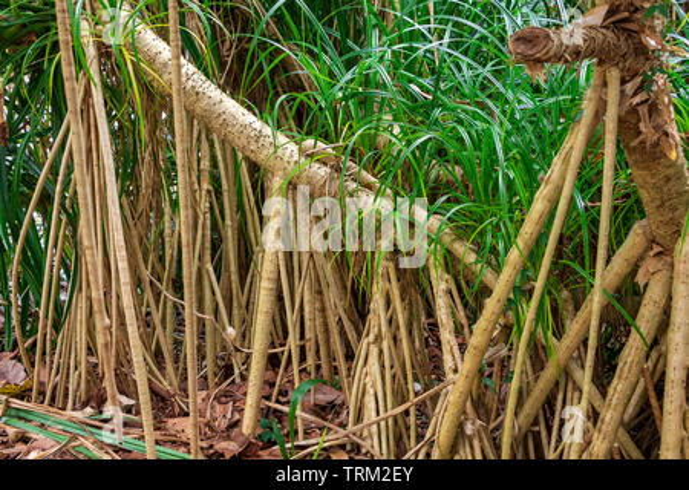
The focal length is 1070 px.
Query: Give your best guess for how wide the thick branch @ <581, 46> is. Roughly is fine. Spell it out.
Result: Ten centimetres.
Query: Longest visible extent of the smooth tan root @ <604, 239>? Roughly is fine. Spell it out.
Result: One hundred twenty-six centimetres.
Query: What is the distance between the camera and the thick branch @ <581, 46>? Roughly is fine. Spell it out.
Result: Three hundred thirty centimetres.
